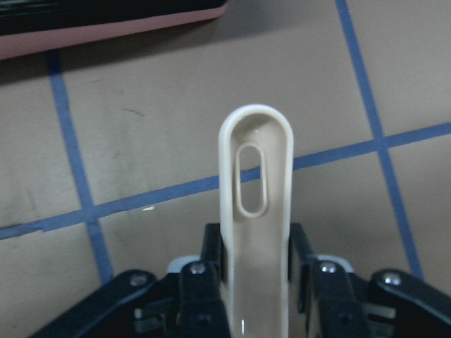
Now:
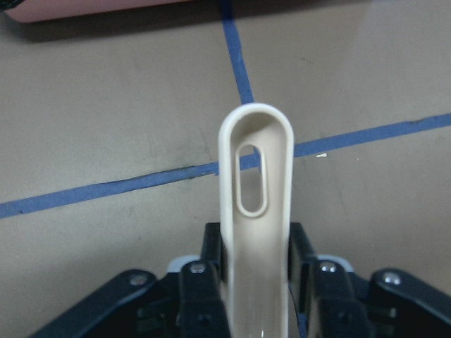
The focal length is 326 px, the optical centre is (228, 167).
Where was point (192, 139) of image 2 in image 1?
[20, 198]
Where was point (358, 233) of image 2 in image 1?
hidden
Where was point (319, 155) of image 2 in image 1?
[146, 209]
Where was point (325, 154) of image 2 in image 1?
[152, 207]
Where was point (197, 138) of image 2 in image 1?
[24, 197]
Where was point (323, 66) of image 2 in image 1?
[152, 116]
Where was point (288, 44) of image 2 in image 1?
[117, 95]
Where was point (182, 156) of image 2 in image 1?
[9, 215]
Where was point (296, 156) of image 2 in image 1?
[120, 210]
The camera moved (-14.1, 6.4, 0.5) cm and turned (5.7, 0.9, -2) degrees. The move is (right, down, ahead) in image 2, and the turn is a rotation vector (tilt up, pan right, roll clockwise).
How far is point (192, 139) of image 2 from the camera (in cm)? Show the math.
Match in image 1: (20, 198)
Lens distortion: small
Corrected for the turn = (20, 198) rotated by (-5.7, -0.9, 2) degrees = (8, 224)
Shift in x = 8 − 192 = -184 px
Pixels from centre = 8 − 228 = -220 px
Depth = (focal length × move right − pixels from centre × move ahead) ÷ shift = (326 × (-14.1) − (-220) × 0.5) ÷ (-184) = (-4596.6 − (-110)) ÷ (-184) = -4486.6 ÷ (-184) = 24.4 cm
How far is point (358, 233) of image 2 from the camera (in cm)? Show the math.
Match in image 1: hidden, so can't triangulate
Estimated depth ≈ 23.7 cm
